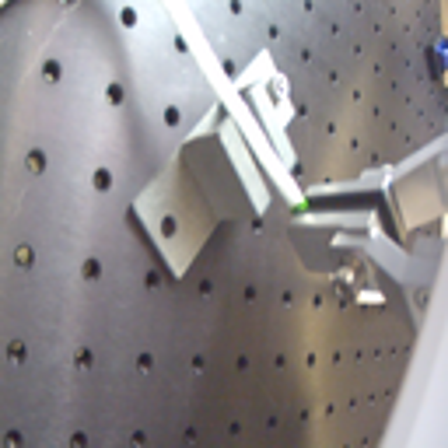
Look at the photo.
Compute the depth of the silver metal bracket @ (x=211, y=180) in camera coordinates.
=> 141 millimeters
